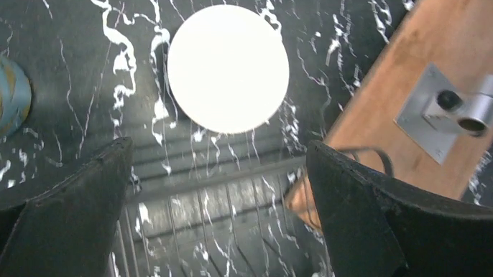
**Question:** tool tip to the dish rack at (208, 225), distance please
A) 403mm
B) 220mm
C) 66mm
D) 120mm
**Answer:** B

